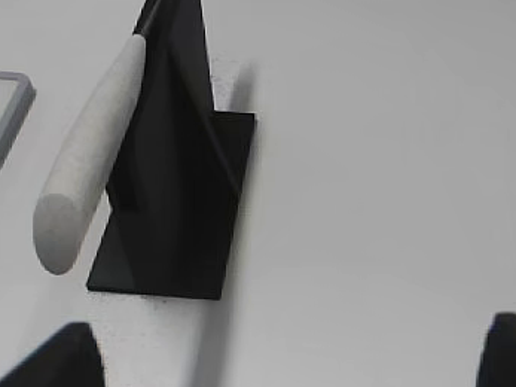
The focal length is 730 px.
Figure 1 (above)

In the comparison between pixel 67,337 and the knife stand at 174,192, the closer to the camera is pixel 67,337.
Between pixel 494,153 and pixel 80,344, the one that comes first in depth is pixel 80,344.
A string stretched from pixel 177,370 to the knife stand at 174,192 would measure 99 mm.
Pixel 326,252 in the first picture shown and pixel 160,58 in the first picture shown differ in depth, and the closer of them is pixel 160,58 in the first picture shown.
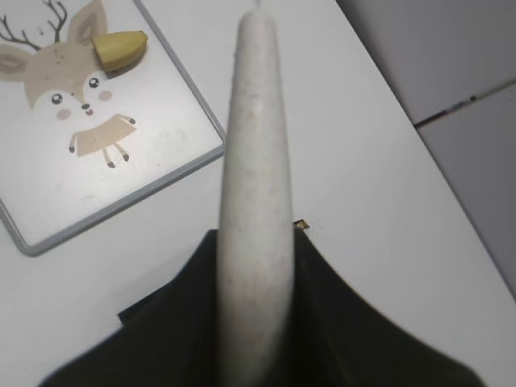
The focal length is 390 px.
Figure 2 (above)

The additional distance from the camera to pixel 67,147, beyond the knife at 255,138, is 281 mm.
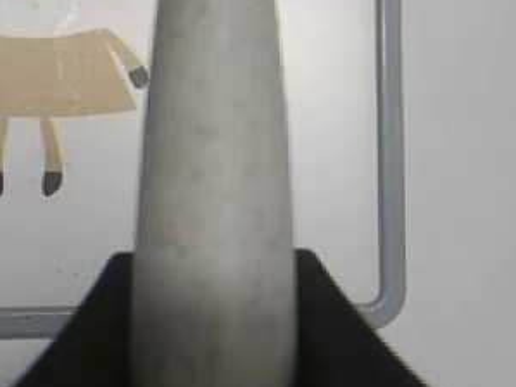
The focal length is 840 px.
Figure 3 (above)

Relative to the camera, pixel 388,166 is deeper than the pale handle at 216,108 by 152 mm.
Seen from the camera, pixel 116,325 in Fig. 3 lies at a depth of 99 mm.
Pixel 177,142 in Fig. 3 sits 97 mm from the camera.
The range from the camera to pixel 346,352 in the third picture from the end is 392 mm.
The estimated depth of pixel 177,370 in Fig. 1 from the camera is 391 mm.
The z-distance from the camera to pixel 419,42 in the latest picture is 256 mm.
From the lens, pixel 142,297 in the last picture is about 95 mm away.
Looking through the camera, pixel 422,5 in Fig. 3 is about 256 mm away.
